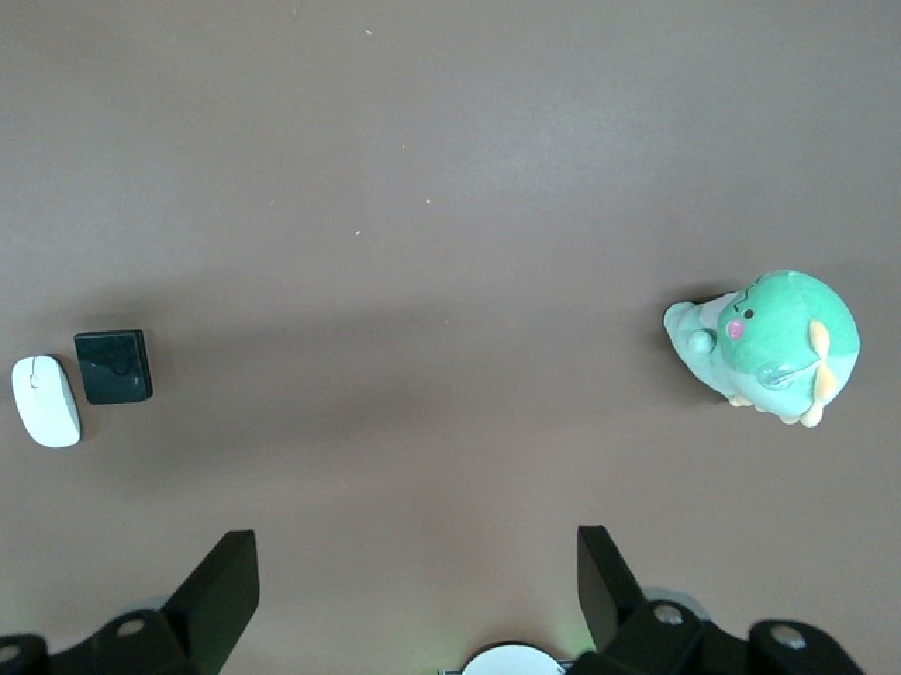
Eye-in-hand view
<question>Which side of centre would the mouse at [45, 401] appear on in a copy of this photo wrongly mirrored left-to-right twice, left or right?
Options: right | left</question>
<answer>left</answer>
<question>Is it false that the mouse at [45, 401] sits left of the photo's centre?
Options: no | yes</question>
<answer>no</answer>
